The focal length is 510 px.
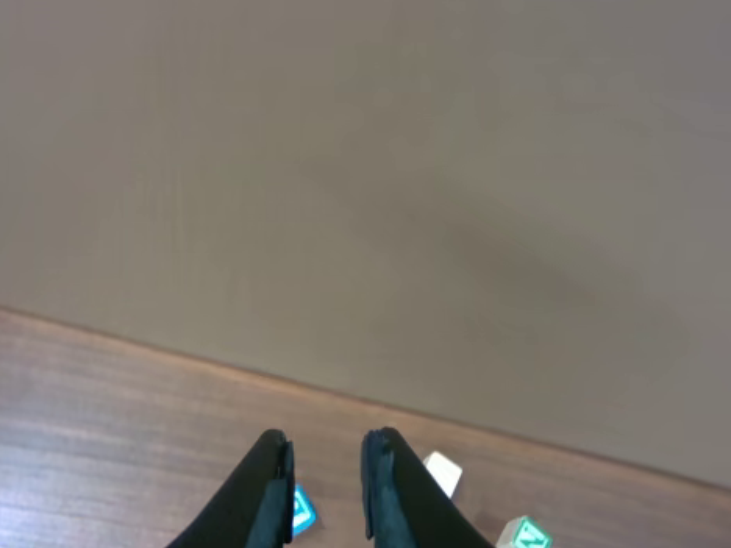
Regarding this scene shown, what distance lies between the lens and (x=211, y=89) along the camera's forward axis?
0.266m

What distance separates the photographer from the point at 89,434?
1.400ft

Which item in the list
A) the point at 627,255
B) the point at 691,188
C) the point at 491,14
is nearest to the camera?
the point at 491,14

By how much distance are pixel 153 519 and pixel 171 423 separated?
0.265ft

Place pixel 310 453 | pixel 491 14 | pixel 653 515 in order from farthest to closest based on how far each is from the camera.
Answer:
pixel 653 515
pixel 310 453
pixel 491 14

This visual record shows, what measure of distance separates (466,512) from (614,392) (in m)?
0.173

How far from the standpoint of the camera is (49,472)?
400 millimetres

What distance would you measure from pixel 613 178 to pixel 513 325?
0.471 feet

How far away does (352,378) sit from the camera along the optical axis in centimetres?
48.3

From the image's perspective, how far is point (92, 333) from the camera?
47.7 centimetres

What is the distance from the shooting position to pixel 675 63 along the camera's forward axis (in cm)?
23.8

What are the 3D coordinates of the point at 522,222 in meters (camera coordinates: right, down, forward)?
(0.095, -0.032, 0.316)

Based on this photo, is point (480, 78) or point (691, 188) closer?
point (480, 78)

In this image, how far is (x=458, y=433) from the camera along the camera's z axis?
1.723 ft

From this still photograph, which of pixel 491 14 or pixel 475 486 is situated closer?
pixel 491 14

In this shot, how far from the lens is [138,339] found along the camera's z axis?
0.473m

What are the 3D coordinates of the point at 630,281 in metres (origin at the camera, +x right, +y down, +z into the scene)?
(0.176, 0.005, 0.347)

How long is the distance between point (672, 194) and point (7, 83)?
1.246 feet

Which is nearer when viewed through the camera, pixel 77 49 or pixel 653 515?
pixel 77 49

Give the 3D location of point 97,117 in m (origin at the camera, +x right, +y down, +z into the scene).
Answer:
(-0.156, -0.091, 0.285)

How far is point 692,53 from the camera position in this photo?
0.768 feet

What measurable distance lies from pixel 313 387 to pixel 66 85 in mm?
340

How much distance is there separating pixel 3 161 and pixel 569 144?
347 mm
